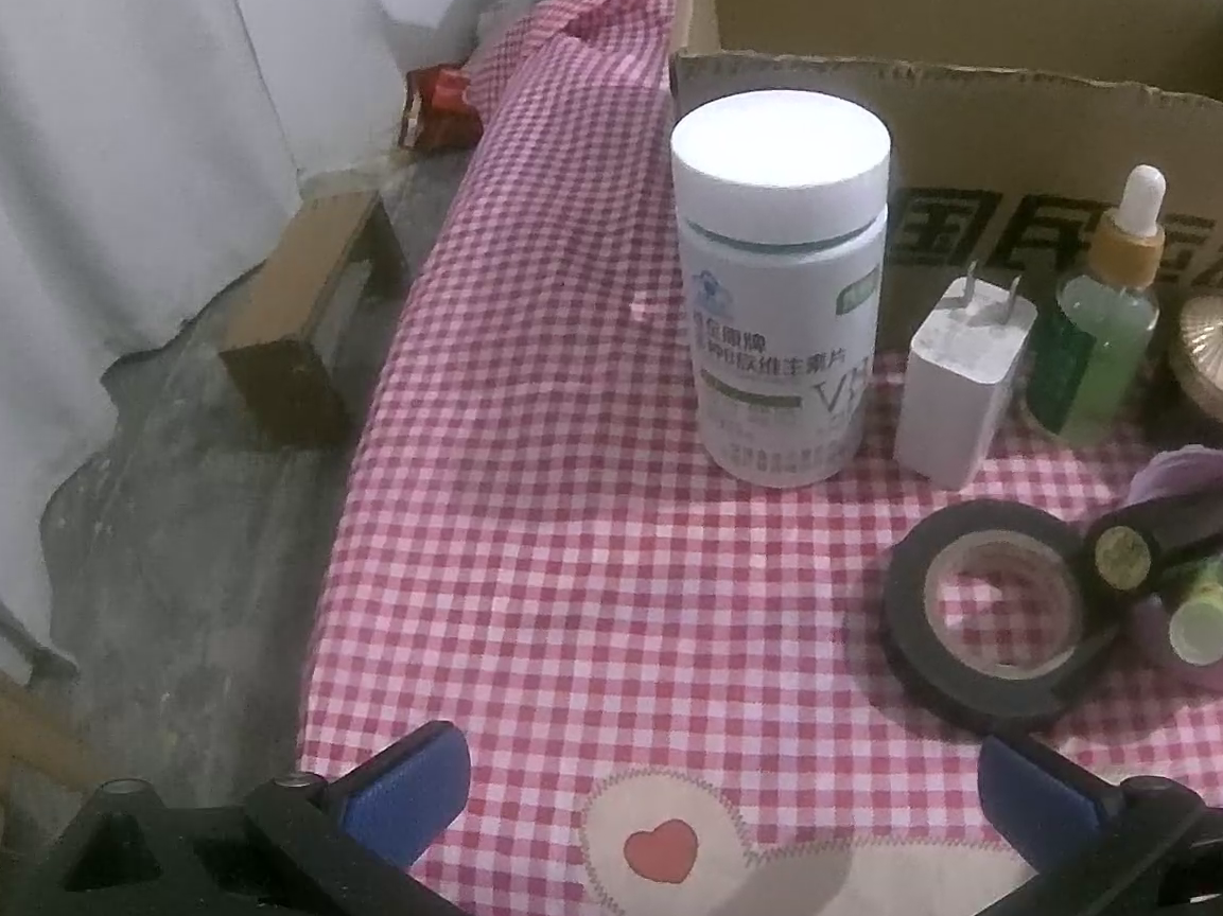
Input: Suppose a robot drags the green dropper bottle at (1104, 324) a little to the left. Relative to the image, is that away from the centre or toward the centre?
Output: Toward the centre.
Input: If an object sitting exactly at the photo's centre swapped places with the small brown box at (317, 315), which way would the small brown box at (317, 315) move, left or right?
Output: Right.
